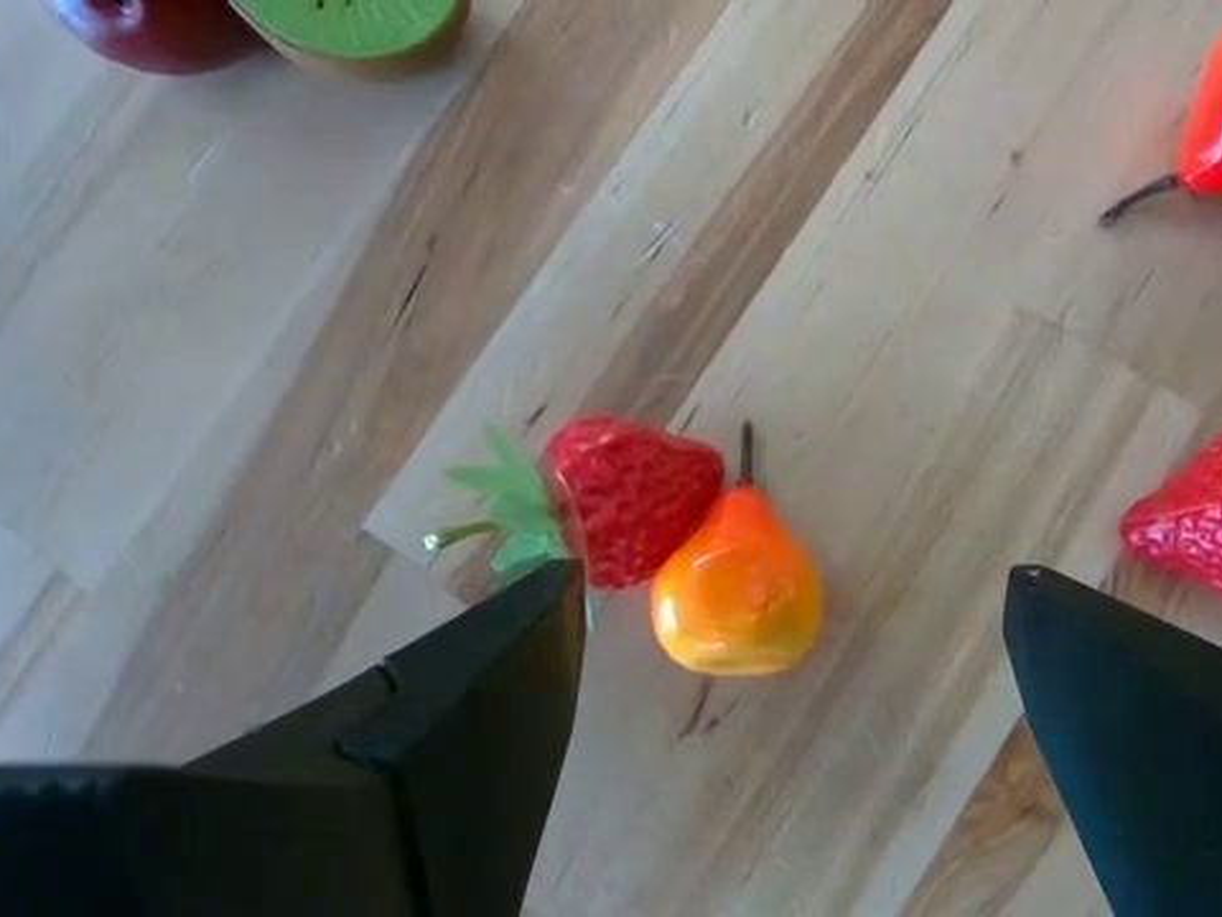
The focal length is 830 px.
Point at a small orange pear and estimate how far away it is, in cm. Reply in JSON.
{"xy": [737, 587], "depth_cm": 13.7}
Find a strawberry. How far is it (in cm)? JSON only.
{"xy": [622, 497], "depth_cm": 14.3}
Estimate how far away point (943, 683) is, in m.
0.16
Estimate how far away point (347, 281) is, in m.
0.19
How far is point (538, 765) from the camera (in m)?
0.09
